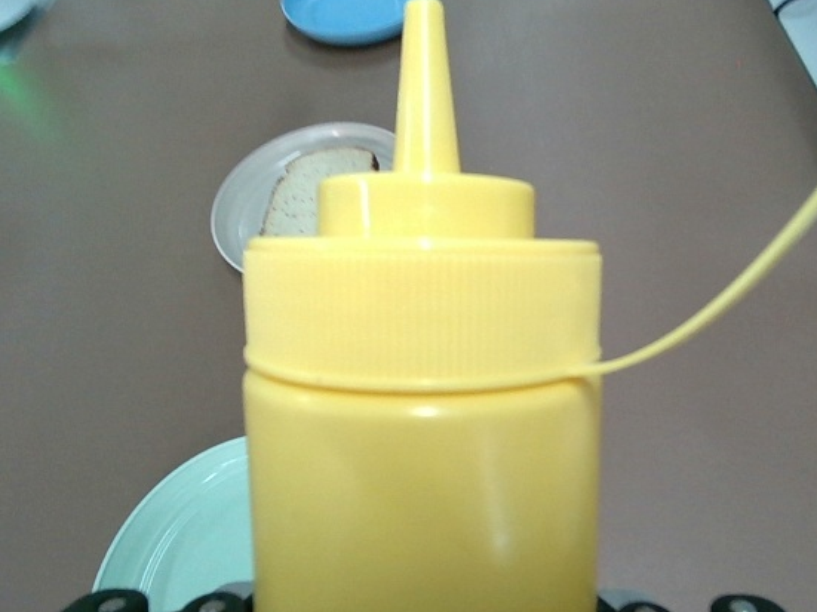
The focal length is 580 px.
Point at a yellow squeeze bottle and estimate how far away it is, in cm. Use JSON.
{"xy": [423, 434], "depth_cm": 7.8}
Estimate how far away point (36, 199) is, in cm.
58.4
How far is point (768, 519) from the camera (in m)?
0.366
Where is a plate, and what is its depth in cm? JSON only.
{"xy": [242, 199], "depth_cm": 53.3}
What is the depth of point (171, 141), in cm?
61.4
